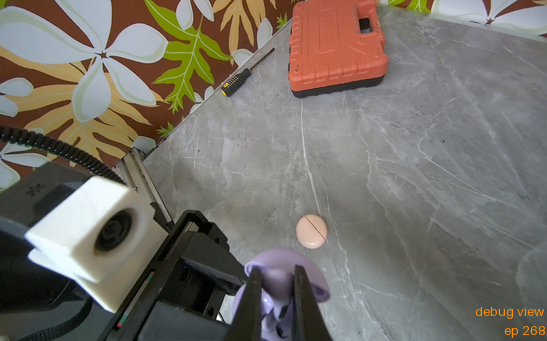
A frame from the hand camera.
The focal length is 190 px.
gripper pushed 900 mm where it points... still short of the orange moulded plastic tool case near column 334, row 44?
no
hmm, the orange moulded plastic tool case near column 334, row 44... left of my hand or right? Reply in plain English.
To center on the orange moulded plastic tool case near column 334, row 44, the arm must translate right.
